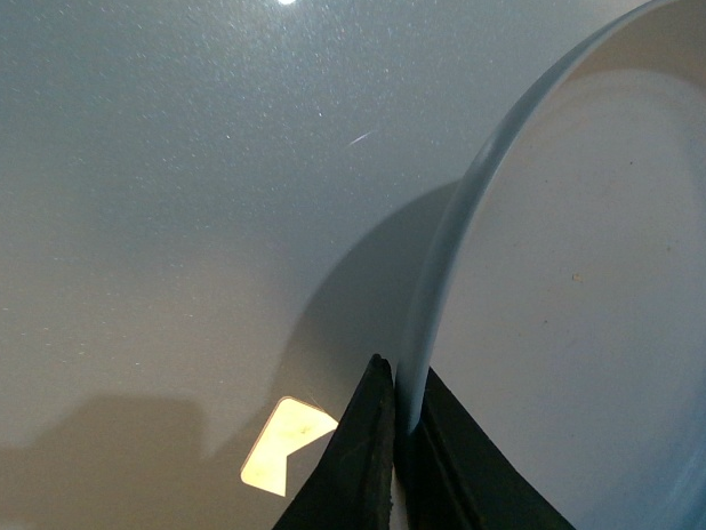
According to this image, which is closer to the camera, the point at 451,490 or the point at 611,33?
the point at 451,490

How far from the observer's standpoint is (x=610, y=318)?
0.485ft

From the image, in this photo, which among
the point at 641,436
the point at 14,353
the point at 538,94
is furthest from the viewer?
the point at 641,436

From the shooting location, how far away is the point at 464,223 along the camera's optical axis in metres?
0.081

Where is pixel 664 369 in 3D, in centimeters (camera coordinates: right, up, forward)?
(11.6, -3.9, 16.7)

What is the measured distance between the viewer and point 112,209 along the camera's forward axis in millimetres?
129

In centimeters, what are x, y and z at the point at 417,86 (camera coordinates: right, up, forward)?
(2.2, 6.1, 15.6)

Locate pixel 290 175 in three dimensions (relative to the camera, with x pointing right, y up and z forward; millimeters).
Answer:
(-19, 28, 144)

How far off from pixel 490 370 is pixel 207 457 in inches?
3.59

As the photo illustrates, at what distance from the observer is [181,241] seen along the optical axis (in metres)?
0.134

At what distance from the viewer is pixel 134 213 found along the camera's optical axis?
0.131 metres

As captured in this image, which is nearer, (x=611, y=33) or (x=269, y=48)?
(x=611, y=33)

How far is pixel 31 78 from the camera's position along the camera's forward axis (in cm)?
12.3

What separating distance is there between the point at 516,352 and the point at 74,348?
126 millimetres

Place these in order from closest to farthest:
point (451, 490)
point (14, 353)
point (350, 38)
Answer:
point (451, 490) → point (14, 353) → point (350, 38)

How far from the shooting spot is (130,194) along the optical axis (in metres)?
0.131

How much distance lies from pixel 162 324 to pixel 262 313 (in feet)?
0.097

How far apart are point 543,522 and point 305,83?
0.130 meters

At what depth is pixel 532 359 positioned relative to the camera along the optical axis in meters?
0.134

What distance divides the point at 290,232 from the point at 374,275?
0.032 m

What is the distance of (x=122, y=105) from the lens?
5.12 inches

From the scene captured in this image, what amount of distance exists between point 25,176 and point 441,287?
0.115m

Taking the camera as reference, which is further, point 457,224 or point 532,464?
point 532,464
